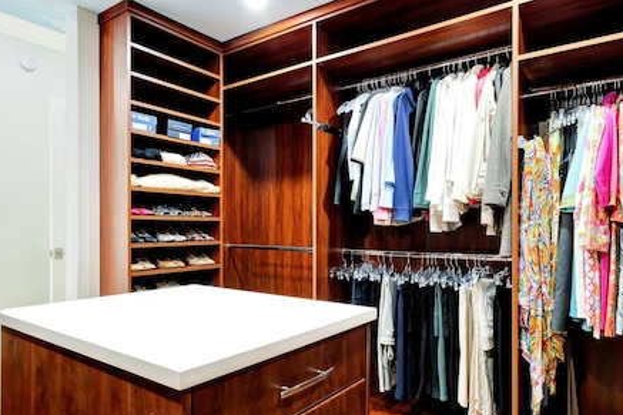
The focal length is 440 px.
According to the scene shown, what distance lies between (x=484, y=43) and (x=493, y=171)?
78 centimetres

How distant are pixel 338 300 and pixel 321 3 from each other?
1687 millimetres

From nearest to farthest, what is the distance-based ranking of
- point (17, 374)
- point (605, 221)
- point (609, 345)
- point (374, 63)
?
point (17, 374) < point (605, 221) < point (609, 345) < point (374, 63)

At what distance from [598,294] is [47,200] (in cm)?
400

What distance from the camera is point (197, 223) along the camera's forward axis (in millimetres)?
3067

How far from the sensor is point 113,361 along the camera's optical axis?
2.56 ft

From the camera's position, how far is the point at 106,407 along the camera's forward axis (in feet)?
2.65

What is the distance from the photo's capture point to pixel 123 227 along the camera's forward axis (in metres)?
2.44

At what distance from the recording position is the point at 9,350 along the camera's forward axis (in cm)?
107

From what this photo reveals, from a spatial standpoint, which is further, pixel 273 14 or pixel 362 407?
pixel 273 14

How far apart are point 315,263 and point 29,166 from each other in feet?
9.09

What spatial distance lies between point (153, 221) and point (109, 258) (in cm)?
42

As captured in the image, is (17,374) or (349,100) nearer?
(17,374)

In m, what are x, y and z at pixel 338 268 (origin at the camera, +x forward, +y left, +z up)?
(2.57, -0.16, -0.37)

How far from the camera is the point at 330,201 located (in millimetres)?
2566

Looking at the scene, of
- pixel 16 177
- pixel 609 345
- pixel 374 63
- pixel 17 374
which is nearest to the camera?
pixel 17 374

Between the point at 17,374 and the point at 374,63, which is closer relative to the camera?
the point at 17,374

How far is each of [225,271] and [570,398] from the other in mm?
2168

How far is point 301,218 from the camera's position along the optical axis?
2.98m

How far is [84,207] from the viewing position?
8.31 feet

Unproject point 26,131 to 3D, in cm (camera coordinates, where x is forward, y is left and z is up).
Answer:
(366, 237, 62)

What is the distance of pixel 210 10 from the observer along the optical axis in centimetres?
259

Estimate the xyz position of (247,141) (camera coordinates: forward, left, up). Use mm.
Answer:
(3265, 474, 475)
